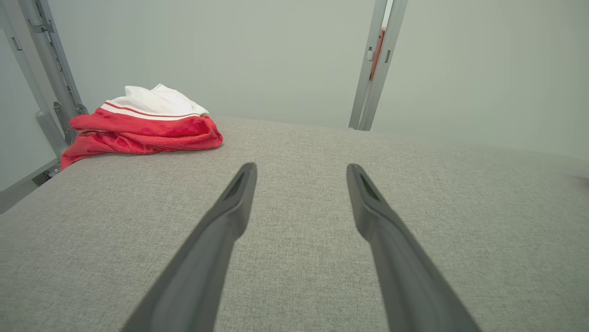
[request] From this vantage point, how far off is the point at x=88, y=125? Give it in centimeters. Round it.
[reply] 32 cm
[request] Which of the two, the point at x=379, y=121 or the point at x=342, y=138, is further from the camera?
[reply] the point at x=379, y=121
[request] Check which of the point at x=368, y=162 and the point at x=384, y=140 is farther from the camera.
[reply] the point at x=384, y=140
[request] how far is the point at x=379, y=121 from the point at x=70, y=90 in real life
Give it in centimeters. Round it.
[reply] 109 cm
[request] Depth to the point at x=73, y=97, please. Give it in centimeters. Round it.
[reply] 77 cm
[request] depth of the point at x=70, y=90
Give it in centimeters. Round it.
[reply] 76 cm
[request] How far is the point at x=73, y=97 to the point at x=88, y=125? Give it in centimeters. Round it.
[reply] 67 cm
[request] distance from the point at x=384, y=140 to the point at x=368, y=162? Give it in centimeters. Round it.
[reply] 11 cm
